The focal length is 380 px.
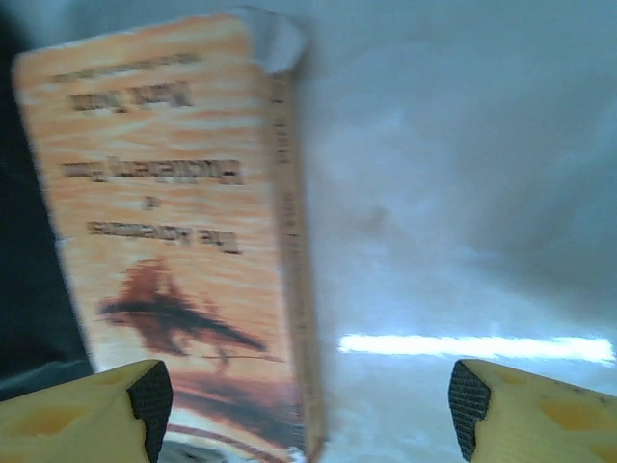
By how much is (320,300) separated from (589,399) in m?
0.090

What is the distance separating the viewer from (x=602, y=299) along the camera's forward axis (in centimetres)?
9.7

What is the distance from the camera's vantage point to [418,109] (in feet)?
0.338

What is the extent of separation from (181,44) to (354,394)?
139mm

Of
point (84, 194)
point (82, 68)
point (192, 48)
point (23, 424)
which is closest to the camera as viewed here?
point (23, 424)

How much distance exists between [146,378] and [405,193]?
0.084 metres

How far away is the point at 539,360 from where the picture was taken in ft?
0.361

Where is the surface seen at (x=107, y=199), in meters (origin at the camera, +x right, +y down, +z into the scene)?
(-0.078, -0.014, 0.146)

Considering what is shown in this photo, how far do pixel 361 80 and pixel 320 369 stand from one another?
0.112 meters

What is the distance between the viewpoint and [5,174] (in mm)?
147

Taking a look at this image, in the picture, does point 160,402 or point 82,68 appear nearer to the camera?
point 160,402

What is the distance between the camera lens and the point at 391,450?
0.502 ft

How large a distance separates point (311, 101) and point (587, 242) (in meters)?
0.085

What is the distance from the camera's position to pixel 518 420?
0.215 feet

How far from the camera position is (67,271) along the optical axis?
0.554ft

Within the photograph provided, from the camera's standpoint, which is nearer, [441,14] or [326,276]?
[441,14]

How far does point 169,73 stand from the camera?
0.379ft

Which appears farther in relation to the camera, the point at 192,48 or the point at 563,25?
the point at 192,48

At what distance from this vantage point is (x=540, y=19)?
0.274 feet

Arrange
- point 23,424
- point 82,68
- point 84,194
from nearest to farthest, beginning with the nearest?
point 23,424, point 82,68, point 84,194

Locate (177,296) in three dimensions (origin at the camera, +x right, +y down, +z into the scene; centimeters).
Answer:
(-5.2, 2.4, 15.1)

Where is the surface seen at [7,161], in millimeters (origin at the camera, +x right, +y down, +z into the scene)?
(-119, -29, 147)
